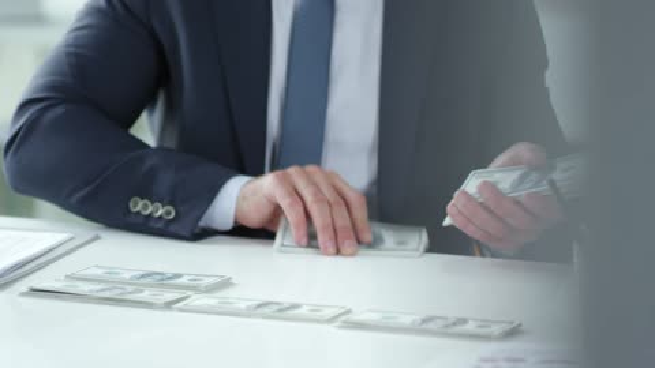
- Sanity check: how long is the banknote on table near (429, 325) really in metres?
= 0.15
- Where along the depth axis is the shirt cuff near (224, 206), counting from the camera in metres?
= 1.66
